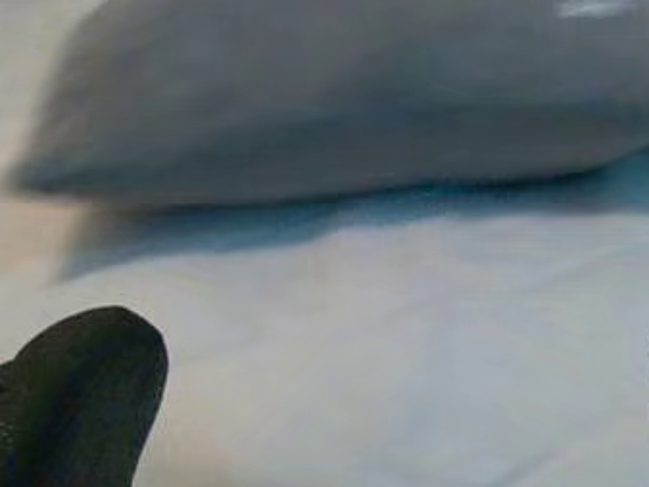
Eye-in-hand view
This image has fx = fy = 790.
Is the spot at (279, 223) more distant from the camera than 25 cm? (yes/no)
Yes
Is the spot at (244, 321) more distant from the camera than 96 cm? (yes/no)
No
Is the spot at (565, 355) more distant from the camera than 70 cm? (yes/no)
No
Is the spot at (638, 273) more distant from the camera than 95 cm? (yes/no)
No
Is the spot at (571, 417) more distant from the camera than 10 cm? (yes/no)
Yes
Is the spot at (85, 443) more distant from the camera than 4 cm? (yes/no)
Yes
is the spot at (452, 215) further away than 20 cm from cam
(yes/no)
Yes
